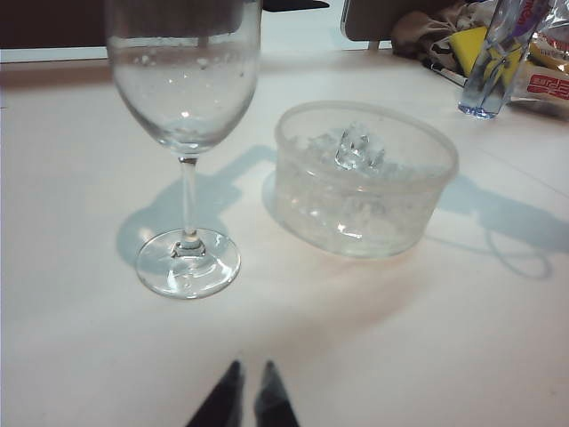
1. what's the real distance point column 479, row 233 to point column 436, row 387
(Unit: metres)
roughly 0.182 metres
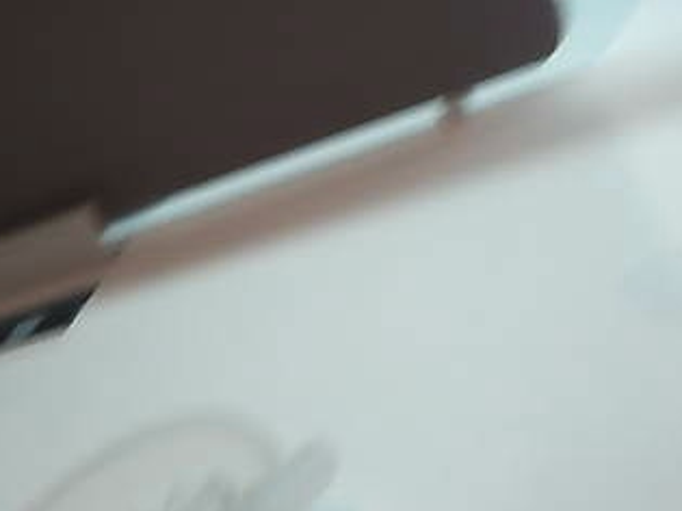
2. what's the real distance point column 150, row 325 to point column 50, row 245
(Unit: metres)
roughly 0.191 metres
